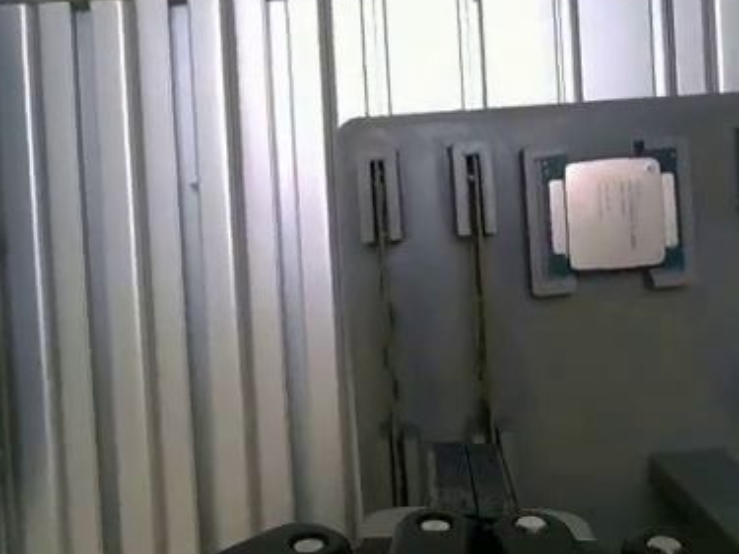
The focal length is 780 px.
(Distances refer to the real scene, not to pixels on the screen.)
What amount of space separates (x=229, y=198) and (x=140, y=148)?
4.3cm

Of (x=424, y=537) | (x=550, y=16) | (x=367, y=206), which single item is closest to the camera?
(x=424, y=537)

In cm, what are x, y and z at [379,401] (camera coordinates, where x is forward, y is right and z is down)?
(31.7, 0.4, 5.0)

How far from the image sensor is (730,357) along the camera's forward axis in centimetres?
30.9

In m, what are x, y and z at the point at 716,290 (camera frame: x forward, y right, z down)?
(0.308, 0.141, 0.006)

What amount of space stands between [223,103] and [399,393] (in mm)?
140

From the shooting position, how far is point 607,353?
311 millimetres

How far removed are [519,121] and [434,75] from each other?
1.58 inches

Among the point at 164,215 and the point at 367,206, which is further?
the point at 164,215

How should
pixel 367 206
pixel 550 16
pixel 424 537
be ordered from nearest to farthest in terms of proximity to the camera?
pixel 424 537 < pixel 367 206 < pixel 550 16

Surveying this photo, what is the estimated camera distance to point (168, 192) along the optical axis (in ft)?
1.071

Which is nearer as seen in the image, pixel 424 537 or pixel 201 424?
pixel 424 537

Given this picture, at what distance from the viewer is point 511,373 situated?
0.313 m

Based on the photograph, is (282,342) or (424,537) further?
(282,342)

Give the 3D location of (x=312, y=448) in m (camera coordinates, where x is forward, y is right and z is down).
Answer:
(0.330, -0.023, 0.071)

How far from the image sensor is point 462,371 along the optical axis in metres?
0.313

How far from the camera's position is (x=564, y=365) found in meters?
0.312

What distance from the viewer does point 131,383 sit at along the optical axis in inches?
13.03

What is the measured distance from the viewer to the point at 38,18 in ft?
1.067

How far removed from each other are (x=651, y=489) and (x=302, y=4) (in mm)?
245

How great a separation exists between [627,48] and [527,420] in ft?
0.520

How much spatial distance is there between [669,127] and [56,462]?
0.288 meters

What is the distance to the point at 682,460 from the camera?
0.997ft
